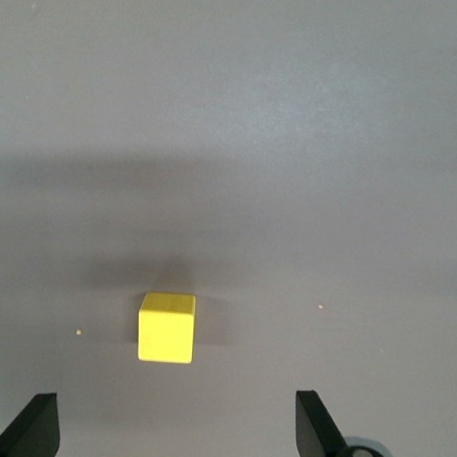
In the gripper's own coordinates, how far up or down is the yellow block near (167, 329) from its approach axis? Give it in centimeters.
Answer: down: 3.3 cm
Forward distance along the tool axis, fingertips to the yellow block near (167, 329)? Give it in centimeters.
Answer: approximately 19.7 cm
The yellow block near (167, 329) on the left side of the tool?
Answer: yes
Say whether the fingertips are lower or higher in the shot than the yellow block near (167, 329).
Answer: lower
